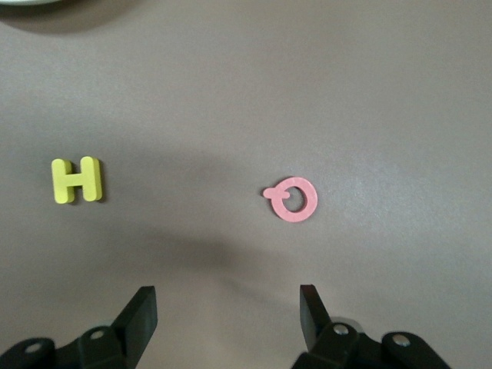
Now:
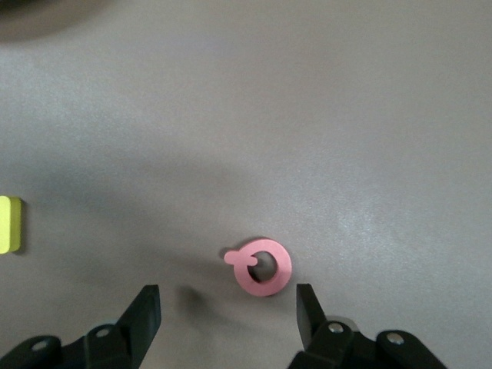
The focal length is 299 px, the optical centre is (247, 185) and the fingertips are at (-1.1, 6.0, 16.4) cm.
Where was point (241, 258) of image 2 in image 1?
[277, 193]
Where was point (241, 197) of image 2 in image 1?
[272, 146]
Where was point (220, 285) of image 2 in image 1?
[260, 215]
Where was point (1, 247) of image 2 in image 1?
[91, 196]
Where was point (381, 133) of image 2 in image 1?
[386, 84]
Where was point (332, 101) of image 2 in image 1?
[342, 60]
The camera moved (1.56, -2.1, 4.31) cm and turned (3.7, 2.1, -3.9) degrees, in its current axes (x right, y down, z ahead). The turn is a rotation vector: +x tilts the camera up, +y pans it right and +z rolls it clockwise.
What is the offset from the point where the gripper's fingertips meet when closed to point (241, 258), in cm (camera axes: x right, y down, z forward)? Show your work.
In image 1: (277, 193)
Lens distortion: small
With the camera's turn undone = (277, 193) rotated by (-3.7, -2.1, 3.9) degrees = (265, 214)
Parallax in y = 214 − 258 = -44 px
Pixels from centre = 214 − 185 = 29 px
Depth = (focal length × move down − pixels from centre × move ahead) ÷ parallax = (299 × (-2.1) − 29 × 4.31) ÷ (-44) = (-627.9 − 124.99) ÷ (-44) = -752.89 ÷ (-44) = 17.1 cm
Right of the camera = (x − centre x) × depth ÷ focal length = (241 − 247) × 17.1 ÷ 299 = -0.3 cm
Down from the camera = (y − centre y) × depth ÷ focal length = (258 − 185) × 17.1 ÷ 299 = 4.2 cm
From the fingertips = (right, down, depth) − fingertips = (-0.3, 4.2, 17.1) − (-1.1, 6.0, 16.4) = (0.8, -1.8, 0.7) cm
Between the fingers? maybe
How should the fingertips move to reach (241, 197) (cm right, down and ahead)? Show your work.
In image 1: (272, 146)
Lens distortion: small
With the camera's turn undone = (272, 146) rotated by (-3.7, -2.1, 3.9) degrees = (263, 167)
Parallax in y = 167 − 197 = -30 px
Pixels from centre = 167 − 185 = -18 px
Depth = (focal length × move down − pixels from centre × move ahead) ÷ parallax = (299 × (-2.1) − (-18) × 4.31) ÷ (-30) = (-627.9 − (-77.58)) ÷ (-30) = -550.32 ÷ (-30) = 18.3 cm
Right of the camera = (x − centre x) × depth ÷ focal length = (241 − 247) × 18.3 ÷ 299 = -0.4 cm
Down from the camera = (y − centre y) × depth ÷ focal length = (197 − 185) × 18.3 ÷ 299 = 0.7 cm
From the fingertips = (right, down, depth) − fingertips = (-0.4, 0.7, 18.3) − (-1.1, 6.0, 16.4) = (0.7, -5.3, 1.9) cm
Between the fingers? no
